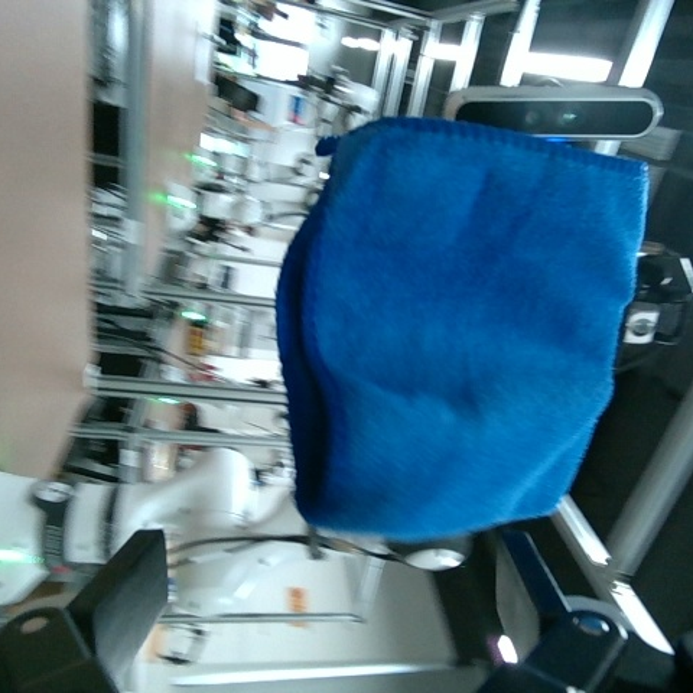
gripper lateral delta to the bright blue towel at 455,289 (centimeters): right: 3.3
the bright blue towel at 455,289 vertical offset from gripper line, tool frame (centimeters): up: 8.0
